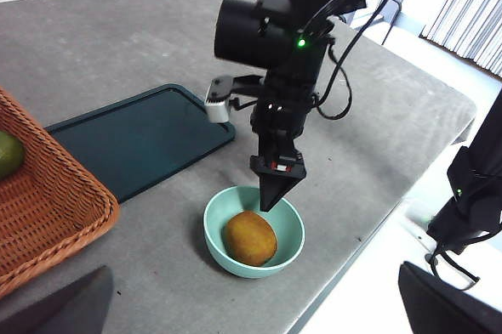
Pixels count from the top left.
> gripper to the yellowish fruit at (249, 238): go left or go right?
Left.
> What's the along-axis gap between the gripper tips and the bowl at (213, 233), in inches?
About 12.2 inches.
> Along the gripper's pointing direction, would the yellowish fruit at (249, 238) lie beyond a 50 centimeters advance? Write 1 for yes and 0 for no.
0
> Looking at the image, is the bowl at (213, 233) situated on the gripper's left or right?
Left.
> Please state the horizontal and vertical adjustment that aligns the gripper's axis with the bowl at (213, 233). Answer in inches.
Left by 2.2 inches; down by 6.0 inches.
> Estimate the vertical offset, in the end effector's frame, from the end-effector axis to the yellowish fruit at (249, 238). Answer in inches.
Down by 5.7 inches.
